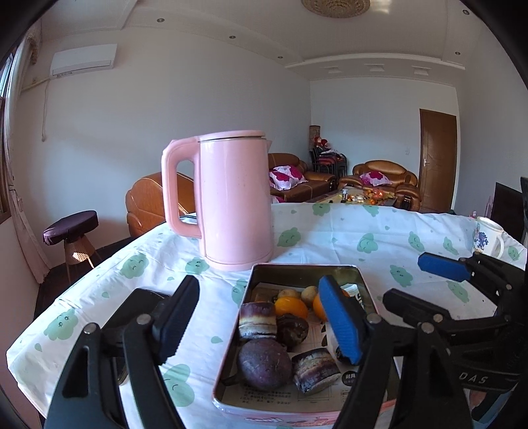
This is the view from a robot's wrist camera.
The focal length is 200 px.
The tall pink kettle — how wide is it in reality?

17.8 cm

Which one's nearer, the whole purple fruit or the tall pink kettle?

The whole purple fruit

